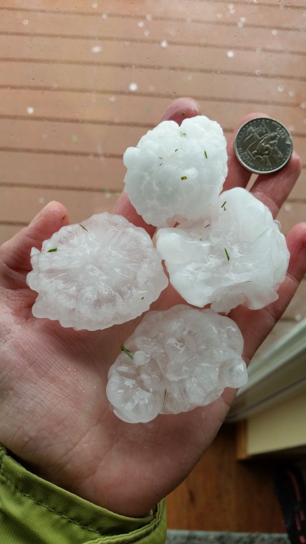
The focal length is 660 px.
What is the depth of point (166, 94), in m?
0.32
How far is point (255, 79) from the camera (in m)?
0.32
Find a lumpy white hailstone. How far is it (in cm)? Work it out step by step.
Location: (176, 363)
Edges: (108, 398), (239, 332)
Span in pixels = sqrt((239 - 108)^2 + (398 - 332)^2) = 147 px
True span: about 5.5 cm
Distance = focal length * true span / span in pixels = 660 * 5.5 / 147 = 24.7 cm
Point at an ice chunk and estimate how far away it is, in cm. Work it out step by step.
Location: (96, 274)
Edges: (31, 288), (159, 259)
Span in pixels = sqrt((159 - 31)^2 + (288 - 259)^2) = 131 px
True span: about 5.0 cm
Distance = focal length * true span / span in pixels = 660 * 5.0 / 131 = 25.2 cm
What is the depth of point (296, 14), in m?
0.32
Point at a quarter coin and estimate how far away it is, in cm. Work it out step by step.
Location: (263, 145)
Edges: (235, 138), (291, 153)
Span in pixels = sqrt((291 - 235)^2 + (153 - 138)^2) = 58 px
True span: about 2.5 cm
Distance = focal length * true span / span in pixels = 660 * 2.5 / 58 = 28.4 cm
